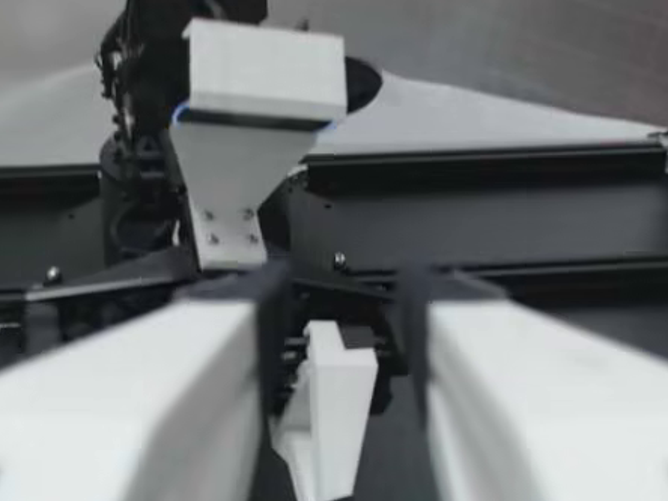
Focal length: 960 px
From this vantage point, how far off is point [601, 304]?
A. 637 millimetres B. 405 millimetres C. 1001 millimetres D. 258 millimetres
A.
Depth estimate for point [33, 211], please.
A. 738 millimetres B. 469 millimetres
A.
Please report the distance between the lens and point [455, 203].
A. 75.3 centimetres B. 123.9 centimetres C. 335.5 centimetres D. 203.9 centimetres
A.
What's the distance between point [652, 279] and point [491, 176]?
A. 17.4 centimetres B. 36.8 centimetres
A.
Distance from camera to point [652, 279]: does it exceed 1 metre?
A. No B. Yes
A.
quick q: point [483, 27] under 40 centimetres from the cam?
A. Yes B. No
B.
